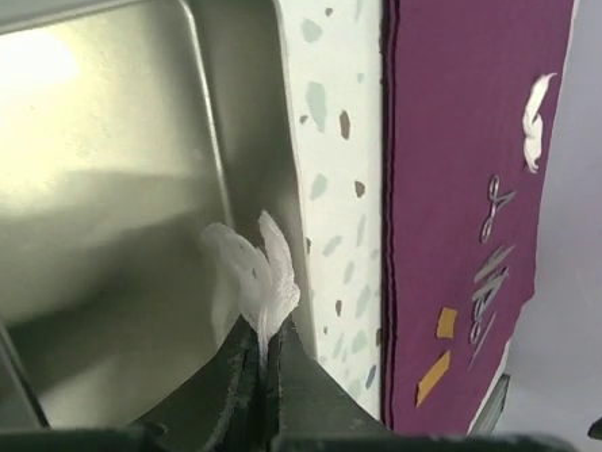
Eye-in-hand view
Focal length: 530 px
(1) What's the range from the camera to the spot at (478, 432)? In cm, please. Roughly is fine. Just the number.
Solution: 74
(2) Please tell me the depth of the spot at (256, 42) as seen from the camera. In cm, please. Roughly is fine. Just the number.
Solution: 14
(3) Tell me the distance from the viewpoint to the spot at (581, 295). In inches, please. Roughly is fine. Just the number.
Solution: 35
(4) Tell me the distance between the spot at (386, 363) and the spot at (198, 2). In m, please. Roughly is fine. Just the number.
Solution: 0.26
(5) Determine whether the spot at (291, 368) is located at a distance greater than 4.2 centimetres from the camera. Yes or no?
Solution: Yes.
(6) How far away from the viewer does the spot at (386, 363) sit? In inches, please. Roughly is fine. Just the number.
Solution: 13
